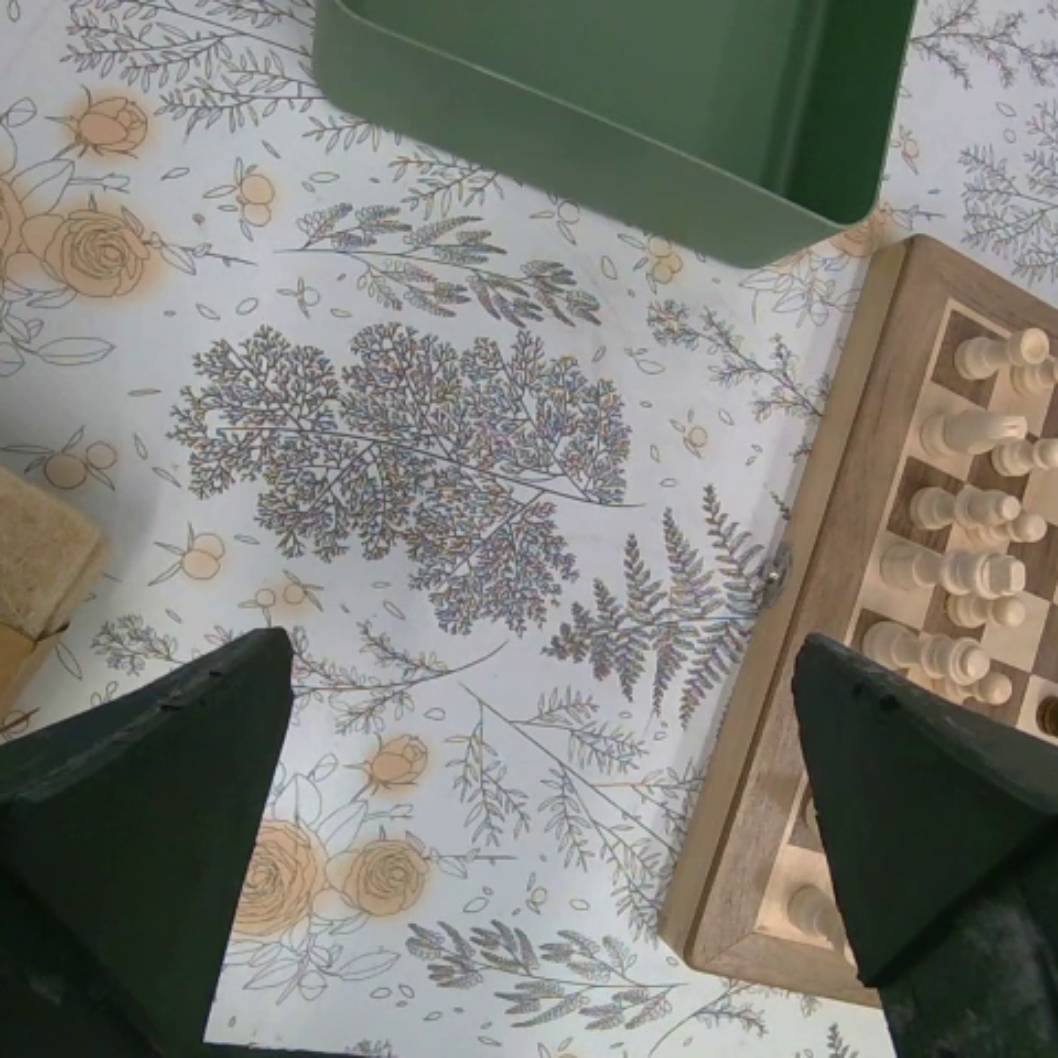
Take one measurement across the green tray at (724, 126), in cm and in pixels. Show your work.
True span ≈ 16.0 cm
Opposite edges: (406, 133), (889, 133)
Span in the image = 889 − 406 = 483 px
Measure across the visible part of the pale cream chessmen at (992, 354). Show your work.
True span ≈ 3.3 cm
Opposite edges: (955, 364), (1047, 341)
Span in the image = √((1047 − 955)² + (364 − 341)²) = 95 px
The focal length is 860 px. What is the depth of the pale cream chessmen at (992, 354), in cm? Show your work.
Distance from the camera = focal length × true span ÷ span in the image = 860 × 3.3 ÷ 95 = 29.9 cm
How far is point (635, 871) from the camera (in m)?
0.32
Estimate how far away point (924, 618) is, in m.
0.33
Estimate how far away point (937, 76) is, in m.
0.36
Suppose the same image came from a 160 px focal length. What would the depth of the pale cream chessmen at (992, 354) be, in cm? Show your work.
Distance from the camera = focal length × true span ÷ span in the image = 160 × 3.3 ÷ 95 = 5.6 cm
